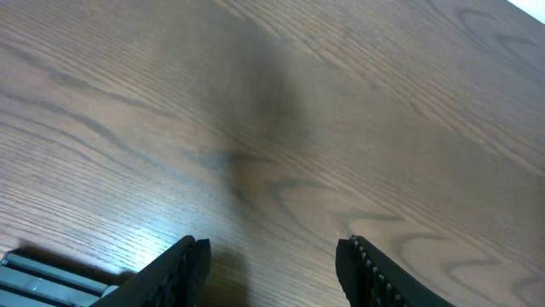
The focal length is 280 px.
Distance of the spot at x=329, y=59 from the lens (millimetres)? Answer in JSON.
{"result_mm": 443}
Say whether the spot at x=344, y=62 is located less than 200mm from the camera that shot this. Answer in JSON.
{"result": false}
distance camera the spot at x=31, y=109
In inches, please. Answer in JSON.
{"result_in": 13}
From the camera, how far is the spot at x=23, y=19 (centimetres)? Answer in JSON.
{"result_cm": 34}
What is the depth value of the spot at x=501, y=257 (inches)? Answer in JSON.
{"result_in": 18}
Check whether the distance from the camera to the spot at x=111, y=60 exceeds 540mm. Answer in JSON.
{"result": false}
